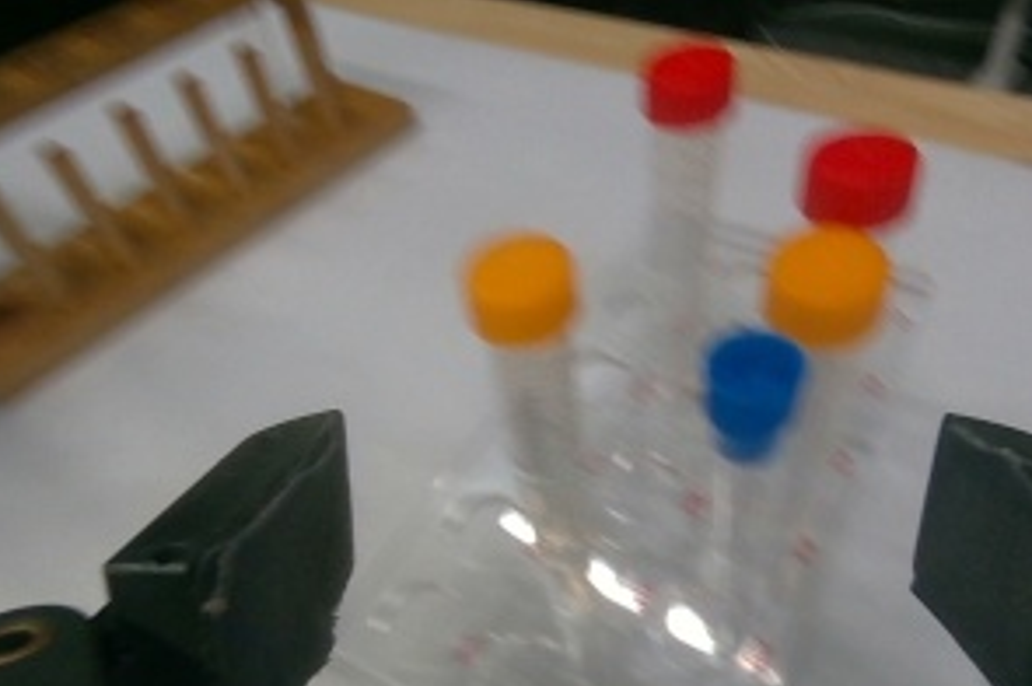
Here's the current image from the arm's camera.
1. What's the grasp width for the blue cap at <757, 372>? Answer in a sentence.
I'd say 1.4cm.
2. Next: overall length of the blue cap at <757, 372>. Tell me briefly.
2.0cm.
